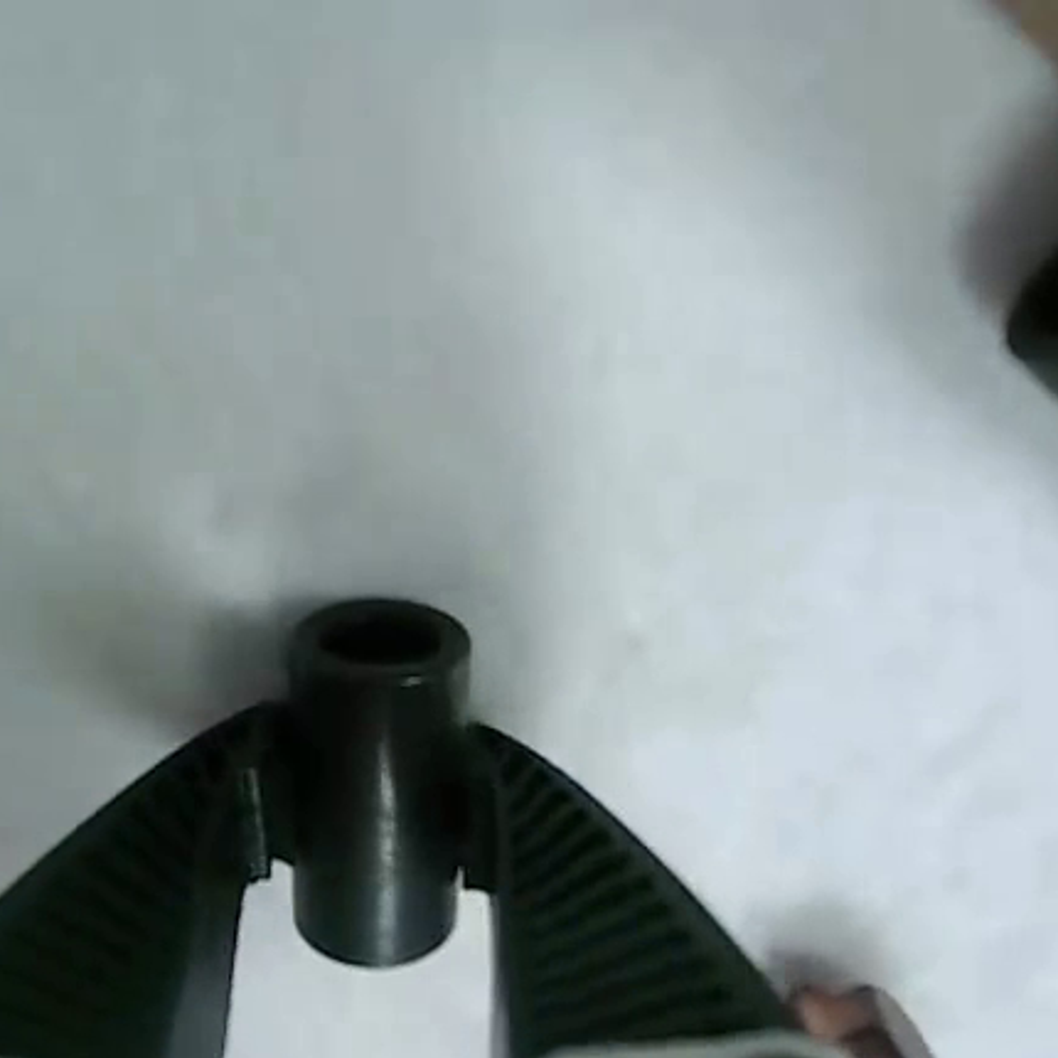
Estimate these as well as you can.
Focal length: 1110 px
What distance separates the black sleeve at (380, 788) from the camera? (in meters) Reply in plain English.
Measured from the camera, the black sleeve at (380, 788) is 0.125 m away.
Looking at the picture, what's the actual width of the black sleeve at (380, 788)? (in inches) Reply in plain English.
The breadth of the black sleeve at (380, 788) is about 0.9 in.
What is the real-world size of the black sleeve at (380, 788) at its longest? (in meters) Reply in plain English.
Lengthwise, the black sleeve at (380, 788) comes in at around 0.046 m.
